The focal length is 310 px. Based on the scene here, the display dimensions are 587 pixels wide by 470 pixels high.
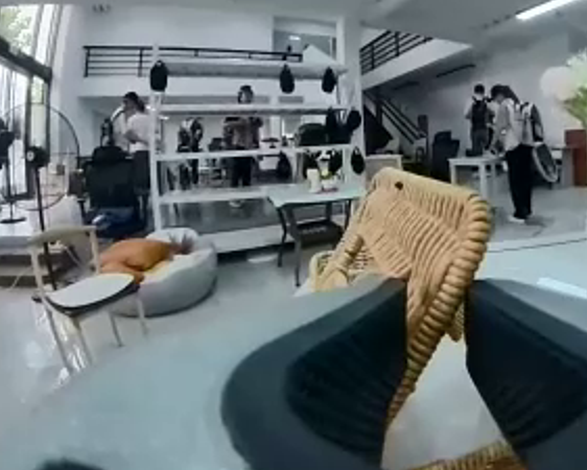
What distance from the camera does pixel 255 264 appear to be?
10.214ft

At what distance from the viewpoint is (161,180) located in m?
3.361

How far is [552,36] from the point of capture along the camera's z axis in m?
3.021

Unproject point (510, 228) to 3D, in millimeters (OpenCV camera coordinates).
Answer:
(2199, 65, 2826)

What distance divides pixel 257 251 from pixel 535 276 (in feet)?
10.246

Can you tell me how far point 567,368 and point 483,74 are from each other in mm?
5803

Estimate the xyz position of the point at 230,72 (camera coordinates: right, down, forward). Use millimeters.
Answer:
(-734, -1573, 3104)

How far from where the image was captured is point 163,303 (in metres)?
2.323

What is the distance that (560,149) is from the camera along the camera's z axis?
3816 millimetres

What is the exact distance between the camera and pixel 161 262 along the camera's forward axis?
2.587 meters

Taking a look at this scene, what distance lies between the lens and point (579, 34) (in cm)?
285.9

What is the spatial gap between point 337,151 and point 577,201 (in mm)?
3343

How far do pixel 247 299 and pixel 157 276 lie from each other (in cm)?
61.7

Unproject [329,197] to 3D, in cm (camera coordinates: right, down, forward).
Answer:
(25.3, -27.2, 240.1)

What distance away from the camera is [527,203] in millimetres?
2770

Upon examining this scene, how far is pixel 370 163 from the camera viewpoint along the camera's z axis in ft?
10.743
